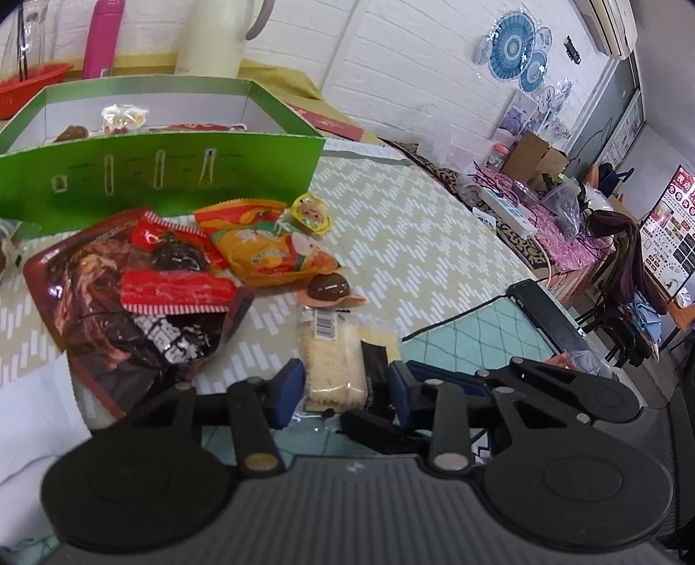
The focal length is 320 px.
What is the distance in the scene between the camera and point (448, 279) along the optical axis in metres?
0.291

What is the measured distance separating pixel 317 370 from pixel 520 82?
1.447m

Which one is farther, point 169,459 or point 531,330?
point 531,330

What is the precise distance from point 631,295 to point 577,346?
1.347 m

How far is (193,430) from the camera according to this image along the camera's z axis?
0.069m

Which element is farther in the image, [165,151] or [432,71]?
[432,71]

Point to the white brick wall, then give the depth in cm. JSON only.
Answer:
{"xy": [412, 56], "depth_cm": 74.5}

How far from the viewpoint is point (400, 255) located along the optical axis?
0.287 metres

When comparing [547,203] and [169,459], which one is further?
[547,203]

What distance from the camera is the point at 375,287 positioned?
0.239m

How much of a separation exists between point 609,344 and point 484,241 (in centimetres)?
183.2

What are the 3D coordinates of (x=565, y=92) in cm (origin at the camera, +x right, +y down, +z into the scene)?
(112.0, -105.8, 123.5)

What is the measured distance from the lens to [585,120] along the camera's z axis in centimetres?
150.5

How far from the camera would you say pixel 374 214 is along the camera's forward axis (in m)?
0.327

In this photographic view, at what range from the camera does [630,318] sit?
1.117m

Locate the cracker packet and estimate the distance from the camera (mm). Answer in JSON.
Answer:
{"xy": [337, 360], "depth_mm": 155}

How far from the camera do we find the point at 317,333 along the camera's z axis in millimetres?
168

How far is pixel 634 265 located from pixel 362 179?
1495mm

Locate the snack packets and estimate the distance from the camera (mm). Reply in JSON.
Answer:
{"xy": [173, 277], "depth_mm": 145}

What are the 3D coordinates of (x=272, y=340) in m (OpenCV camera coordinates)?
(-0.047, 0.029, 0.173)
